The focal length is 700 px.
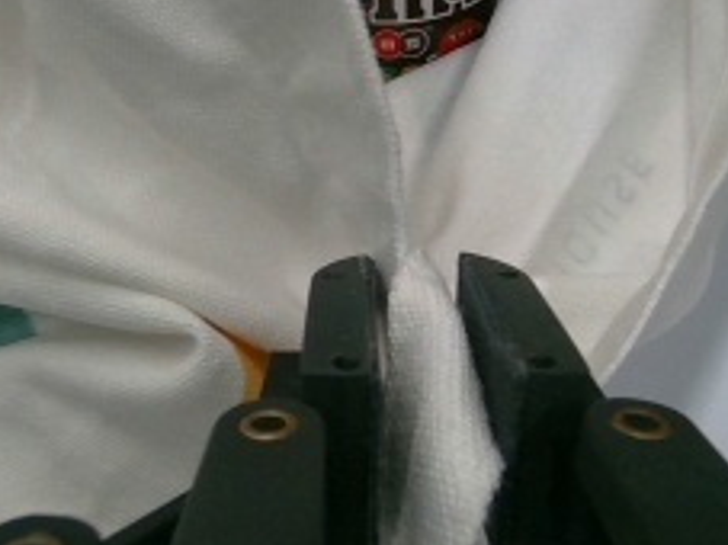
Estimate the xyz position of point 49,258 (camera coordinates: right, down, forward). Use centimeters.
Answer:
(-4.6, -0.2, 10.1)

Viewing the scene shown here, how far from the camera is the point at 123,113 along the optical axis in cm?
9.8

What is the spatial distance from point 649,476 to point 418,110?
14.7 centimetres

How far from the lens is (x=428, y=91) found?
0.197 m

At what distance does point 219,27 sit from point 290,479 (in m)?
0.058

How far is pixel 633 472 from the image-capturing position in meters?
0.062

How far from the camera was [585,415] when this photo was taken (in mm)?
73

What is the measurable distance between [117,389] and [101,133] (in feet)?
0.139

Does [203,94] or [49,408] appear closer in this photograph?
[203,94]

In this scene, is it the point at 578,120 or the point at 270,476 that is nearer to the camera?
the point at 270,476

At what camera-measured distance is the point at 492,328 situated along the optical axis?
87 mm

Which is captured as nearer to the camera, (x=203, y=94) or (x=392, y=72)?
(x=203, y=94)

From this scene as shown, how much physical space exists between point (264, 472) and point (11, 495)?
0.276ft

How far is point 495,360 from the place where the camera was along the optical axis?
8.3cm

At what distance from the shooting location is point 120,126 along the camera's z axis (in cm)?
9.9

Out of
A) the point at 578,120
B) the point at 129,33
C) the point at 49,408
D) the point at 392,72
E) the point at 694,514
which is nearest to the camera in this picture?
the point at 694,514

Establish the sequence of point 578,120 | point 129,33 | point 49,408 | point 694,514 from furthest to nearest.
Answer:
point 578,120
point 49,408
point 129,33
point 694,514

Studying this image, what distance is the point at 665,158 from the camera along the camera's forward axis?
185mm

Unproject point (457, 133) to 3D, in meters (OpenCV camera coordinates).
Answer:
(0.023, -0.036, 0.178)

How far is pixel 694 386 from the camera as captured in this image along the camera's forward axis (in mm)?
159

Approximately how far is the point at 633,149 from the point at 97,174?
139mm

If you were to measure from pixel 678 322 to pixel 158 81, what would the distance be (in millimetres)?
134

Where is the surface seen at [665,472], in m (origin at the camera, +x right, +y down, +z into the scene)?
(0.027, 0.018, 0.062)
